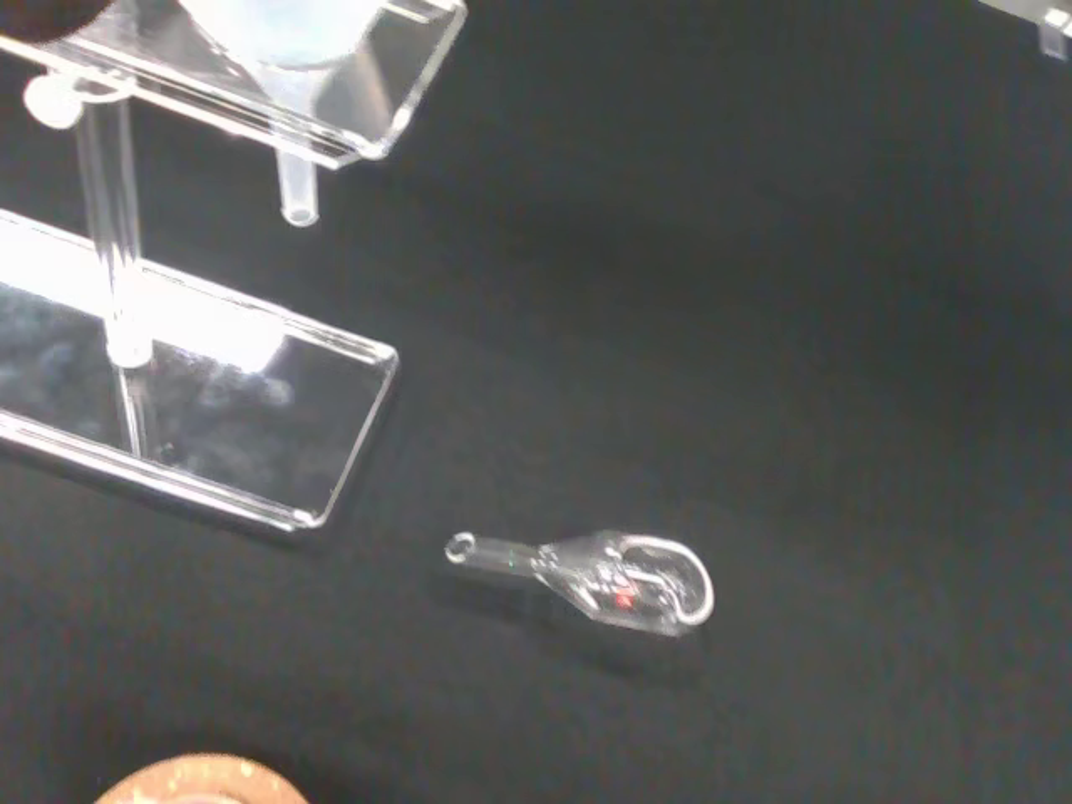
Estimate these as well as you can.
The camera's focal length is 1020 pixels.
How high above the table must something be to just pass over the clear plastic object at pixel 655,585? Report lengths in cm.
1.8 cm
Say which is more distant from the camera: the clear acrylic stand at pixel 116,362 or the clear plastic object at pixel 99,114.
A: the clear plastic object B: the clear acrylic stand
B: the clear acrylic stand
